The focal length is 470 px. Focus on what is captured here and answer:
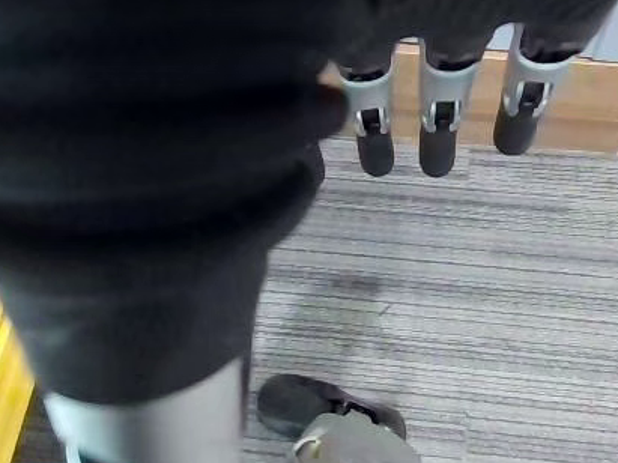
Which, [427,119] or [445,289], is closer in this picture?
[427,119]

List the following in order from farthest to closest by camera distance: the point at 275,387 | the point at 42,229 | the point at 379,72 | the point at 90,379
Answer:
the point at 275,387, the point at 379,72, the point at 90,379, the point at 42,229

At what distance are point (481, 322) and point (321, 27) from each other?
2.068 ft

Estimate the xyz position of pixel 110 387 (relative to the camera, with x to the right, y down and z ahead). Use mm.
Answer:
(-46, 36, 118)

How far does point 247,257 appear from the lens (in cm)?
7.5

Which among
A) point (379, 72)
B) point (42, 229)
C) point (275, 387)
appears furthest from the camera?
point (275, 387)

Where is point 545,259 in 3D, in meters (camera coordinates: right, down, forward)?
(0.330, 0.039, 0.644)

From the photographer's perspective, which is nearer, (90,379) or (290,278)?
(90,379)

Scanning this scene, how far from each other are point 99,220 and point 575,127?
70.5cm

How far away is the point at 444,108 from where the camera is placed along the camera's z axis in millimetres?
166

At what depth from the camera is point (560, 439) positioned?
0.575 m

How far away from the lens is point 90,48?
0.051 metres

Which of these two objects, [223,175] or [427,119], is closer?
[223,175]

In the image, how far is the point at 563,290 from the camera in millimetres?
628

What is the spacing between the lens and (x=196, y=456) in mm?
139

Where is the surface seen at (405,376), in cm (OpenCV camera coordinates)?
(12.5, 18.8, 61.7)

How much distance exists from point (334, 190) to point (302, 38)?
652 millimetres

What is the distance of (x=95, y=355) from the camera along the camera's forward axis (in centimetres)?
10.9

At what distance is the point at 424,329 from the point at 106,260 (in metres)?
0.603

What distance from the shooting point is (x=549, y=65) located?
0.143 m

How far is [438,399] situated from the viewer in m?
0.604

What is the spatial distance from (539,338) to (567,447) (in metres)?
0.130

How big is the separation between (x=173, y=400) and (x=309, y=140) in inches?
3.41
